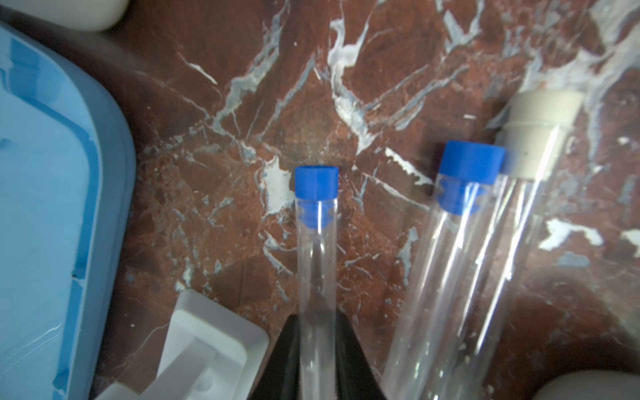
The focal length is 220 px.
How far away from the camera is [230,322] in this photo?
4.00 inches

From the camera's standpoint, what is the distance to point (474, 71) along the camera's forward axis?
0.237ft

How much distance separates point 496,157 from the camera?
2.52 inches

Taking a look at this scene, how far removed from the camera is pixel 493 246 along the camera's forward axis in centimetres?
8.0

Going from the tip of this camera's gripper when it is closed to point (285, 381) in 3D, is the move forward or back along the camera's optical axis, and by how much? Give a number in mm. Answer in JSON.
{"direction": "back", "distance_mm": 32}

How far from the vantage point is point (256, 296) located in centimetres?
10.4

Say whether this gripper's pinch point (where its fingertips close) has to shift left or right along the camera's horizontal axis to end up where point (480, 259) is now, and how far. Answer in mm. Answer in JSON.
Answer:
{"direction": "right", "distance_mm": 59}

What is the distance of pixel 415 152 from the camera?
8.0 centimetres

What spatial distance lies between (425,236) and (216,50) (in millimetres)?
104

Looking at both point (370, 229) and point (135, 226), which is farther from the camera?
point (135, 226)

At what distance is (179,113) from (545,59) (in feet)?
0.429

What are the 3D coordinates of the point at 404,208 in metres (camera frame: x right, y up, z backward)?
(0.032, -0.003, -0.084)

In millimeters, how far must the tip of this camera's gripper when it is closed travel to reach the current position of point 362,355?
28

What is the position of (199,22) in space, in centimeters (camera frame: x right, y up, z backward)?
(-4.6, 6.3, -8.7)

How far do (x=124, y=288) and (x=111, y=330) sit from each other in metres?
0.030

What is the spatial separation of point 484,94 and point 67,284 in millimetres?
208

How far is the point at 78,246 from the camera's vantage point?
0.113m

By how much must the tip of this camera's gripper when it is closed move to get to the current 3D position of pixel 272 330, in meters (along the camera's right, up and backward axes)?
(-0.021, -0.006, -0.011)

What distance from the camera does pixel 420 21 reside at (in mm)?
73

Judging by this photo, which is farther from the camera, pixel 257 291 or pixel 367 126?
pixel 257 291

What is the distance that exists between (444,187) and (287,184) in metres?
0.056

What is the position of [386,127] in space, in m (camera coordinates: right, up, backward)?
(0.024, 0.024, -0.080)

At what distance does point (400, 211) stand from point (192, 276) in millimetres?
100

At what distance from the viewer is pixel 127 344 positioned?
0.126 meters

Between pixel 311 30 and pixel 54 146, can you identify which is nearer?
pixel 311 30
